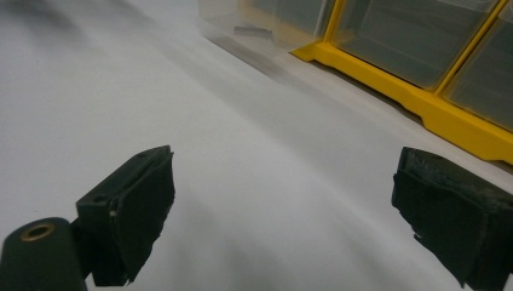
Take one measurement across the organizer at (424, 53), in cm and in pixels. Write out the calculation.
True size ~ 10.9 cm
Edge pixels: (338, 44), (466, 44)
Apparent size = 466 - 338 = 128 px
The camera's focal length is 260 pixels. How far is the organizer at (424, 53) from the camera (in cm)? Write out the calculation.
Distance from the camera = focal length * true size / apparent size = 260 * 10.9 / 128 = 22.1 cm
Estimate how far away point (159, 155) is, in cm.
8.4
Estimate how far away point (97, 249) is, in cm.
6.1
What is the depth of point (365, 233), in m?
0.147
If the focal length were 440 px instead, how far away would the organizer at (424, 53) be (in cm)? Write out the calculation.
Distance from the camera = focal length * true size / apparent size = 440 * 10.9 / 128 = 37.5 cm
